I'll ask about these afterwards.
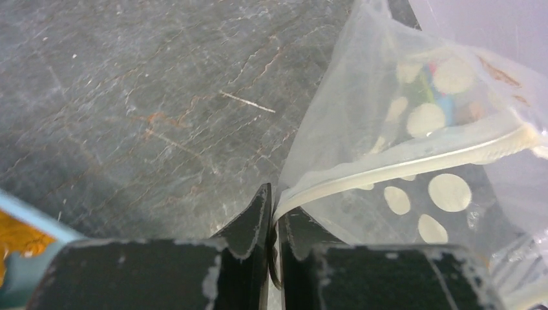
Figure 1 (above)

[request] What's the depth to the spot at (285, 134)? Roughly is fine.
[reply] 34 centimeters.
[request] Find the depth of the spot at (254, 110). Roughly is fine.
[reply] 33 centimeters.
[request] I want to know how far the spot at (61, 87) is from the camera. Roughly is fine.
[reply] 25 centimeters.
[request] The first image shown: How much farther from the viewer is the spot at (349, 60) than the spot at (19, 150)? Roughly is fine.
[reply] 18 centimeters.
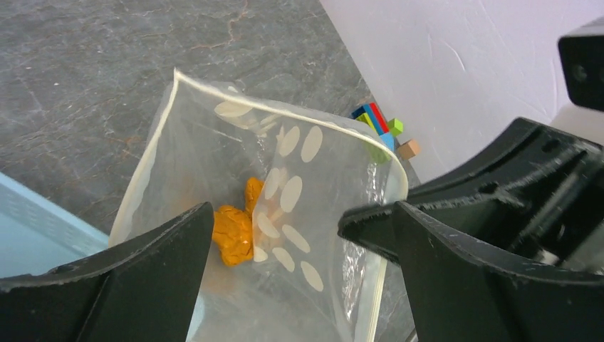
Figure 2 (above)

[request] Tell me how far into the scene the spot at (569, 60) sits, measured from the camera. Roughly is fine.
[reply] 16 centimeters.
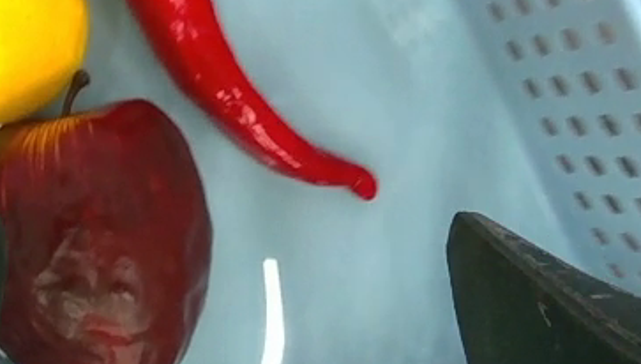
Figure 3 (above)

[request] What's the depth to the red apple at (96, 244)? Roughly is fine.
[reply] 19 centimeters.
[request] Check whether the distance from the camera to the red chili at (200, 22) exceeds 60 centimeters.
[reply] No.
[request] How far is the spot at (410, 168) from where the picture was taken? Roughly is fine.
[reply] 29 centimeters.
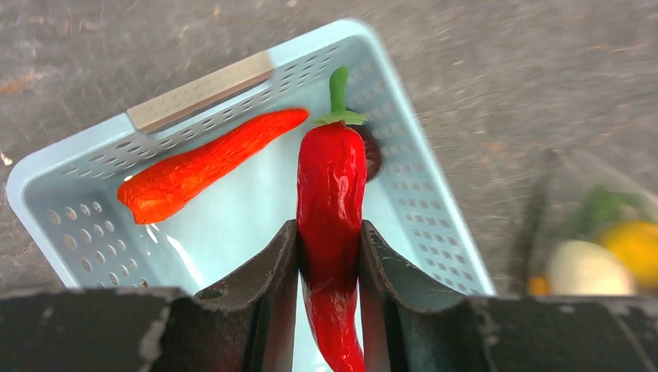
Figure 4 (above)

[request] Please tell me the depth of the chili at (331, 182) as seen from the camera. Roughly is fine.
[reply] 12 centimeters.
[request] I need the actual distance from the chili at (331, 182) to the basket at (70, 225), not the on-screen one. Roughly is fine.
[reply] 16 centimeters.
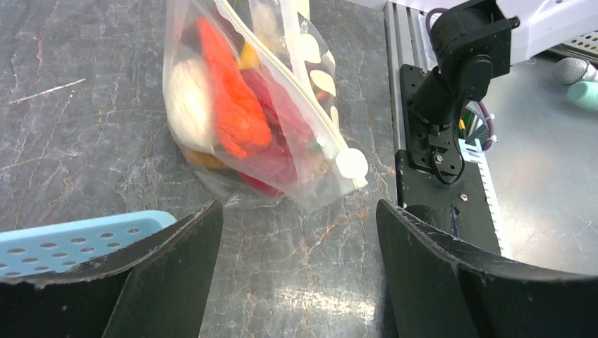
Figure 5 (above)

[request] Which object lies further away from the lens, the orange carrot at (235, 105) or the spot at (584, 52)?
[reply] The spot at (584, 52).
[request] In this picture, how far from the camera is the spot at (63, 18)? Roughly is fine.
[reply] 37 centimeters.
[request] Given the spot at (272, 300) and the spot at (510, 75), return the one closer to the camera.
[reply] The spot at (272, 300).
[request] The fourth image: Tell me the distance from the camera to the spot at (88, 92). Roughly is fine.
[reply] 23 centimeters.
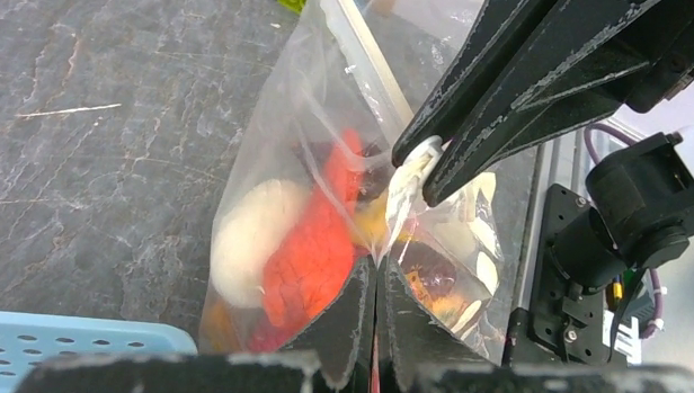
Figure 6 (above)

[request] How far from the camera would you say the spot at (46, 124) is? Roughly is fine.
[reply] 38 centimeters.
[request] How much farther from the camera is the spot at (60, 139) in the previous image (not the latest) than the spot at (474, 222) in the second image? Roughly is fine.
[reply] 13 centimeters.
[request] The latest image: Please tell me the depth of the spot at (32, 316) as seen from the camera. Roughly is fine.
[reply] 22 centimeters.
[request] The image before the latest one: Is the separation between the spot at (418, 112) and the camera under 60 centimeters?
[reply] Yes.
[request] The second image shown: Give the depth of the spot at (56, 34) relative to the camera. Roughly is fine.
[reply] 33 centimeters.
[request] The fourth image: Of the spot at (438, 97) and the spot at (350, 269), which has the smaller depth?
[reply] The spot at (350, 269).
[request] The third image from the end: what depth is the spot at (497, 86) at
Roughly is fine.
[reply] 33 centimeters.
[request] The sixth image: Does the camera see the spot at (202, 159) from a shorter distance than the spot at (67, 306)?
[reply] No.
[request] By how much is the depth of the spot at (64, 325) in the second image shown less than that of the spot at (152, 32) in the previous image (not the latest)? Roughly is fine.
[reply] 34 centimeters.
